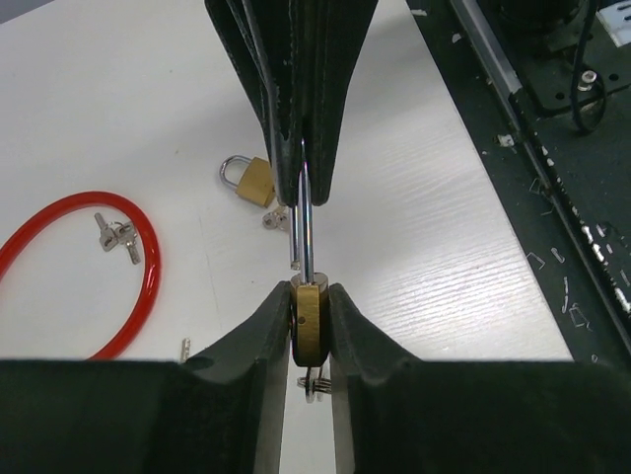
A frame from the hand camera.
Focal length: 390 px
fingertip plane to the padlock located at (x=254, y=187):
16.1 centimetres
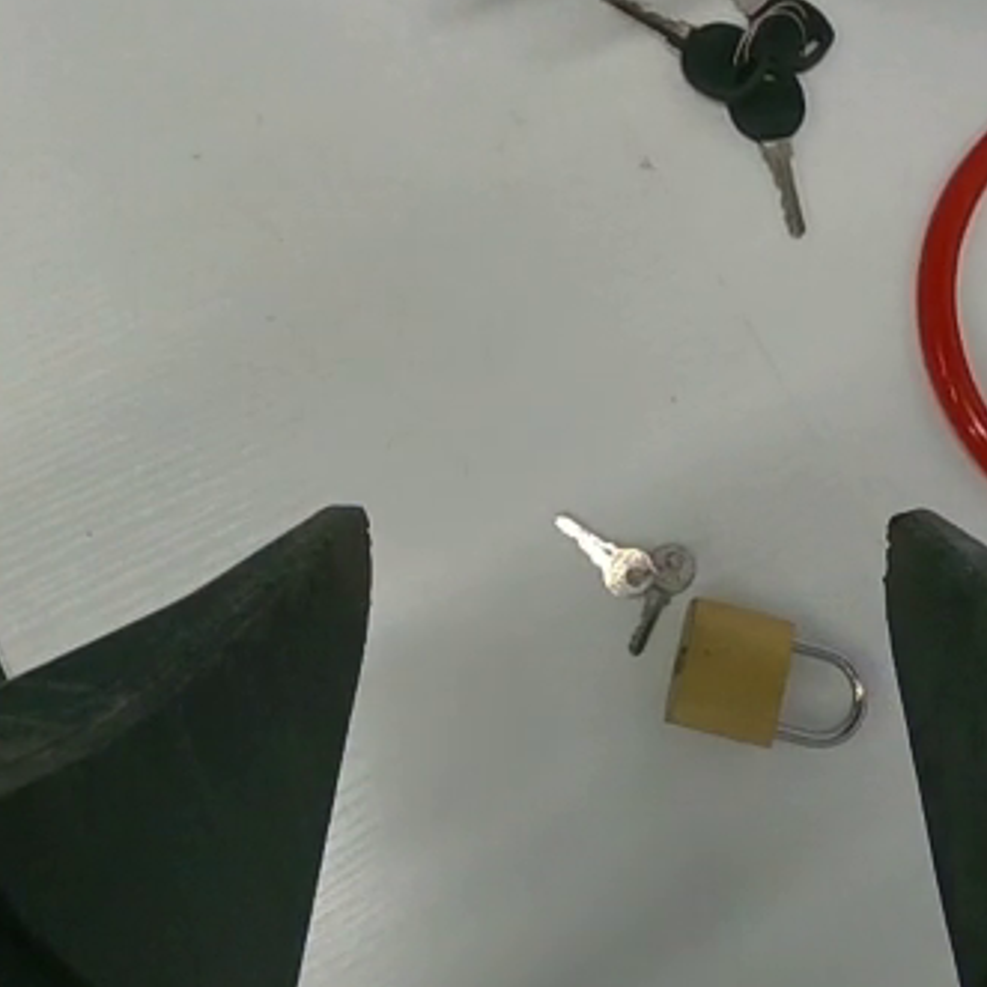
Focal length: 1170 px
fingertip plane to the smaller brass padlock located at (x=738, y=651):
7.8 centimetres
